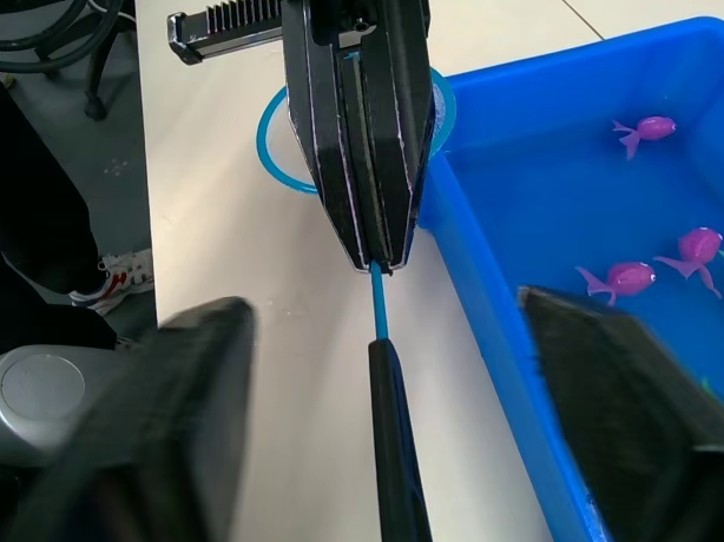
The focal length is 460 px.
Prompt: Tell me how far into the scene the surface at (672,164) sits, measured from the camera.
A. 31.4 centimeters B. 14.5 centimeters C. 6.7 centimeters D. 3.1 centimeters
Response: A. 31.4 centimeters

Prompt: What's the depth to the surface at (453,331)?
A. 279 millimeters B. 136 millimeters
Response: A. 279 millimeters

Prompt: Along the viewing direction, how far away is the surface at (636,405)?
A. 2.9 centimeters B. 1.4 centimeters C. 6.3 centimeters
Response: C. 6.3 centimeters

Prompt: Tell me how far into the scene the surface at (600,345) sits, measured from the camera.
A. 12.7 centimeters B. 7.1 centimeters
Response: B. 7.1 centimeters

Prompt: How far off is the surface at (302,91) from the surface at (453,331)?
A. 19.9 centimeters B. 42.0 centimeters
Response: A. 19.9 centimeters

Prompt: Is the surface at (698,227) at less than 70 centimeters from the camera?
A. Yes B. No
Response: A. Yes

